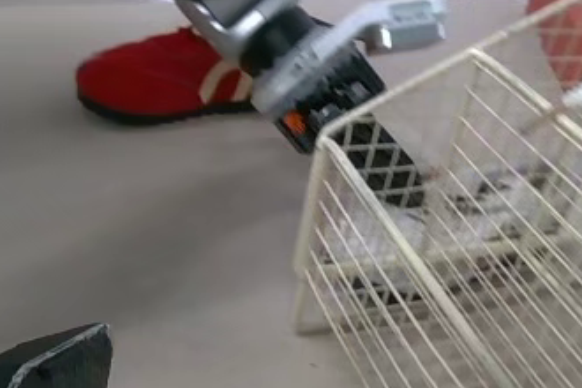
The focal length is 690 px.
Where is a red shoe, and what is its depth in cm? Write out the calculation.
Pixel: (170, 78)
Edges: (157, 36), (169, 123)
Span in the image = √((169 − 157)² + (123 − 36)²) = 88 px
True span ≈ 5.9 cm
Distance = focal length × true span / span in the image = 690 × 5.9 / 88 = 46.3 cm
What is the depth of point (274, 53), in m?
0.368
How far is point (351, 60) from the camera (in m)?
0.360
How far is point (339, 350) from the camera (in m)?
0.323
